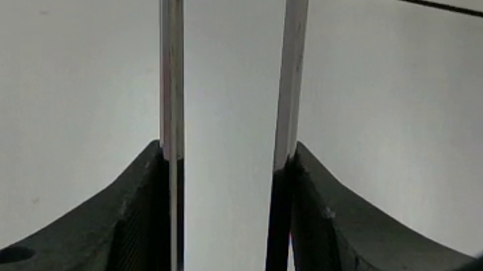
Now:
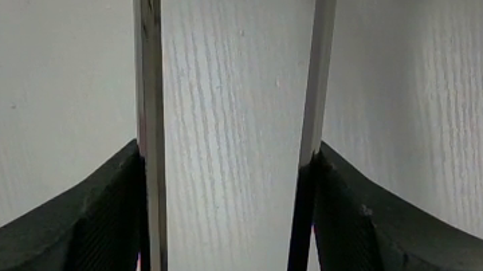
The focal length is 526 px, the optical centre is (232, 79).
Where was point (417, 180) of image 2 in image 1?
[467, 157]
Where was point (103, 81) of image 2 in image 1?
[258, 57]
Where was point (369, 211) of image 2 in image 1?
on the gripper
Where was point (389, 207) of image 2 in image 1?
on the gripper
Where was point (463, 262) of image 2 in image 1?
on the gripper
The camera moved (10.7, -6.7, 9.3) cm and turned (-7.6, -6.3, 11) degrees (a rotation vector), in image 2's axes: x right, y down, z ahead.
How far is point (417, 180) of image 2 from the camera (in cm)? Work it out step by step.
Match in image 1: (467, 157)
Lens distortion: small
Without the rotation = (467, 157) rotated by (7.6, 6.3, -11) degrees = (543, 35)
Disparity in y = 35 − 180 = -145 px
Pixels from centre = 35 − 79 = -44 px
Depth = (focal length × move down − pixels from centre × move ahead) ÷ disparity = (526 × (-6.7) − (-44) × 9.3) ÷ (-145) = (-3524.2 − (-409.2)) ÷ (-145) = -3115 ÷ (-145) = 21.5 cm
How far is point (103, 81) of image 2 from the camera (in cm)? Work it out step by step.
Match in image 1: (258, 57)
Lens distortion: small
Without the rotation = (258, 57) rotated by (7.6, 6.3, -11) degrees = (305, -24)
Disparity in x = 305 − 103 = 202 px
Pixels from centre = 305 − 232 = 73 px
Depth = (focal length × move right − pixels from centre × move ahead) ÷ disparity = (526 × 10.7 − 73 × 9.3) ÷ 202 = (5628.2 − 678.9) ÷ 202 = 4949.3 ÷ 202 = 24.5 cm
